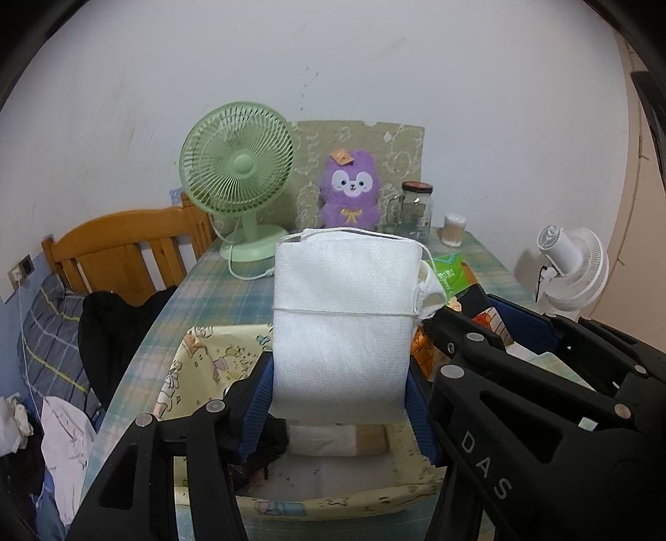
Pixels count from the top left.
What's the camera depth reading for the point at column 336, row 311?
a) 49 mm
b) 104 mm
b
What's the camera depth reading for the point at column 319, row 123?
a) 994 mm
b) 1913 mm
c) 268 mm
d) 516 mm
d
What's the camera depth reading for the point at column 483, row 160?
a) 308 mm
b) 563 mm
b
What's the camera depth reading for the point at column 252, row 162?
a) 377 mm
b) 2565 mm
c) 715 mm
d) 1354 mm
a
